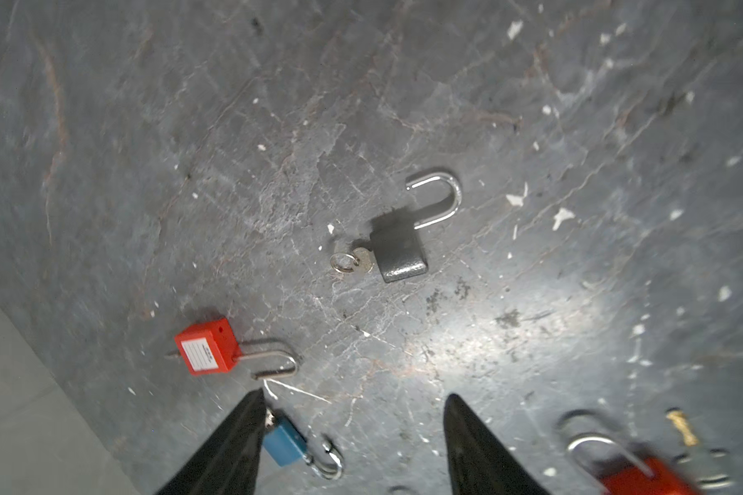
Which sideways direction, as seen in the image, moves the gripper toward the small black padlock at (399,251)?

right

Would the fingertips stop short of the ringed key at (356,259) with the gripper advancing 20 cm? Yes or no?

no

